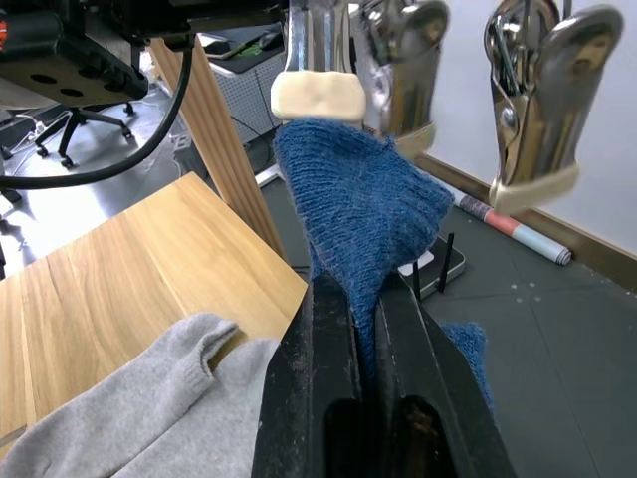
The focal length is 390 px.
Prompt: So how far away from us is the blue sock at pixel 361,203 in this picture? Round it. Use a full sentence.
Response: Relative to the camera, the blue sock at pixel 361,203 sits at a depth of 3 in.

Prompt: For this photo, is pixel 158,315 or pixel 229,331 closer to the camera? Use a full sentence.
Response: Comparing pixel 158,315 with pixel 229,331, the nearer to the camera is pixel 229,331.

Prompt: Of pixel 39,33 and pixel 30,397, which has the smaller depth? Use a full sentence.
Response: In the comparison between pixel 39,33 and pixel 30,397, the closer to the camera is pixel 39,33.

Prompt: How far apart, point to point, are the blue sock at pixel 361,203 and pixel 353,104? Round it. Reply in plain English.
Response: Straight-line distance, the blue sock at pixel 361,203 to pixel 353,104: 1 in.

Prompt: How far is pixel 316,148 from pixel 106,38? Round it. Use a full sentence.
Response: The 3D distance between pixel 316,148 and pixel 106,38 comes to 3 in.

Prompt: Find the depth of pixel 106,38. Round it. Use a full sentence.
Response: As far as I can tell, pixel 106,38 is 4 in from the camera.

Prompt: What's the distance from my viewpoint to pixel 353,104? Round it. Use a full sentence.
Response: Looking through the camera, pixel 353,104 is about 4 in away.

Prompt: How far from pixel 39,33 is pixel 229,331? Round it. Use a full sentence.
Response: Pixel 229,331 and pixel 39,33 sit about 11 in from each other.

